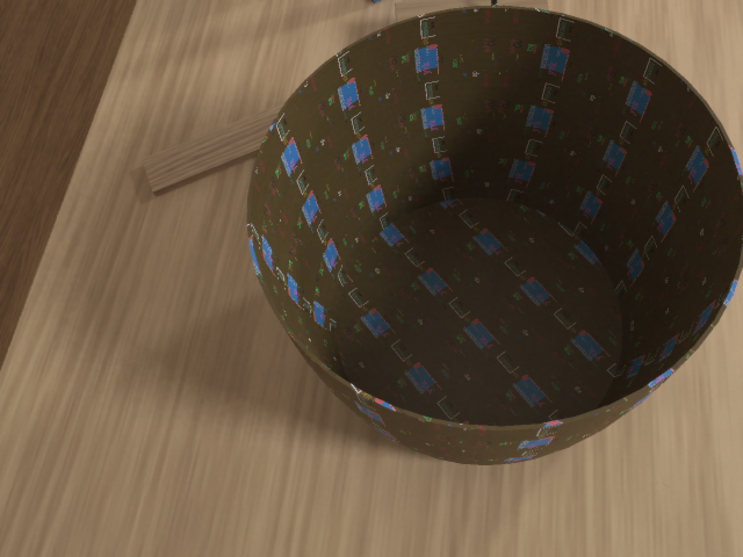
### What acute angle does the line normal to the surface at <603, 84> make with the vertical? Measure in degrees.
88

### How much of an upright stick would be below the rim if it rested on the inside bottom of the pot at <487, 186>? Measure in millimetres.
165

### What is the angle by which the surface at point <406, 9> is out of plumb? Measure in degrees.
90

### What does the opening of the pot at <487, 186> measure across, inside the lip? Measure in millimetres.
229

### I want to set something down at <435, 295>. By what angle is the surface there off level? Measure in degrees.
0

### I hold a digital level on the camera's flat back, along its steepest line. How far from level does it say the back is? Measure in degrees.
26

